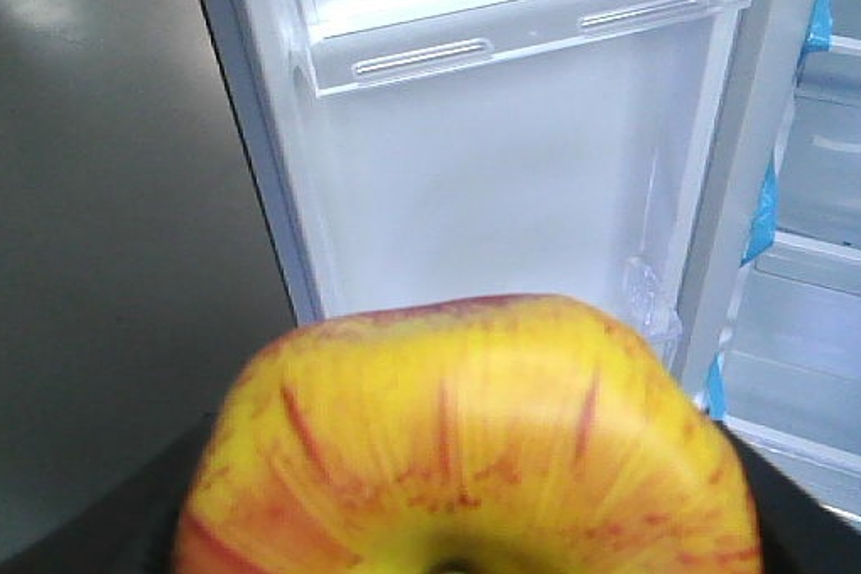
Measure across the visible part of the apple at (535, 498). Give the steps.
Physical size ≈ 5.9 cm
Endpoints: (188, 498), (750, 498)
Apparent size = 750 − 188 = 562 px
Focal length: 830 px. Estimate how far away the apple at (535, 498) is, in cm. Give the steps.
Distance = focal length × physical size / apparent size = 830 × 5.9 / 562 = 8.7 cm
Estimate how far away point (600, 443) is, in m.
0.084
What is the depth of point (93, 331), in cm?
126.0
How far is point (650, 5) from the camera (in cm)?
49.9
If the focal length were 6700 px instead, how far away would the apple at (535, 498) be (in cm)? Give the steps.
Distance = focal length × physical size / apparent size = 6700 × 5.9 / 562 = 70.3 cm
